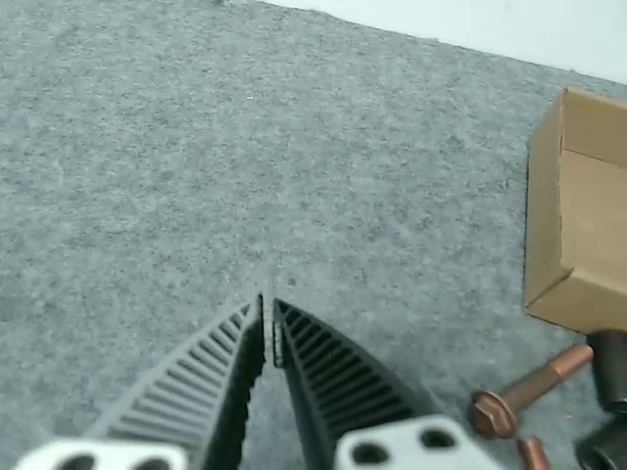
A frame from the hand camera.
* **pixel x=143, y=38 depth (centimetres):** 34.8
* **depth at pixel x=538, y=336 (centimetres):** 22.0
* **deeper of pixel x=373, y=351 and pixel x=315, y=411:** pixel x=373, y=351
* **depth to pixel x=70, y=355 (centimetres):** 18.7
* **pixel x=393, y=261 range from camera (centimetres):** 23.8
